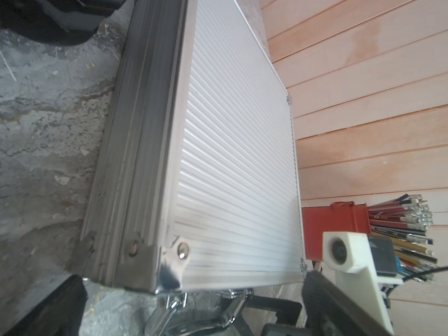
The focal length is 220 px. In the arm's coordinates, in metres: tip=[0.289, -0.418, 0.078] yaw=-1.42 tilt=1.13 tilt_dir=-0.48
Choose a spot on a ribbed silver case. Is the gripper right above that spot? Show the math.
Ribbed silver case: at (194, 187)
Going straight down, the gripper lands at: (192, 282)
Gap right in the picture ≈ 0.000 m
Gap up in the picture ≈ 0.038 m
Picture right, in the arm's axes = (cos(yaw), sin(yaw)) = (cos(-1.42), sin(-1.42)) = (0.150, -0.989)
Picture up, in the arm's axes = (-sin(yaw), cos(yaw)) = (0.989, 0.150)
Move = gap right · picture right + gap up · picture up = 0.000 · (0.150, -0.989) + 0.038 · (0.989, 0.150) = (0.038, 0.006) m
New position = tip + move = (0.289, -0.418) + (0.038, 0.006) = (0.327, -0.412) m
Length of the move = √(0.038² + 0.006²) = 0.038 m
Lined up (within 0.02 m)? 0.038 ≥ 0.02, so no
